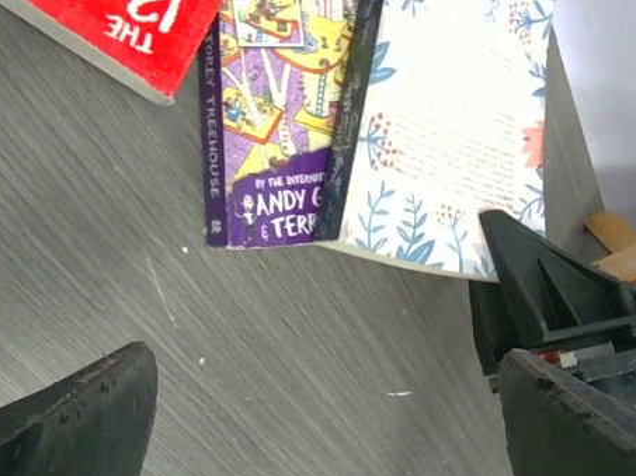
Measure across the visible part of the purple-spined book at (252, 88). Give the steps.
Actual size ≈ 7.1 cm
Endpoints: (200, 78), (336, 104)
Apparent size = √((336 - 200)² + (104 - 78)²) = 138 px
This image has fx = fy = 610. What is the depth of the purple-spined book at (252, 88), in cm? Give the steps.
Distance from the camera = focal length · actual size / apparent size = 610 · 7.1 / 138 = 31.4 cm
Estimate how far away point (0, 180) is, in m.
0.232
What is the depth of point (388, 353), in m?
0.399
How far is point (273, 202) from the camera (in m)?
0.296
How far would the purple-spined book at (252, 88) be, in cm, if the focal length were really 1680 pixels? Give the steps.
Distance from the camera = focal length · actual size / apparent size = 1680 · 7.1 / 138 = 86.4 cm
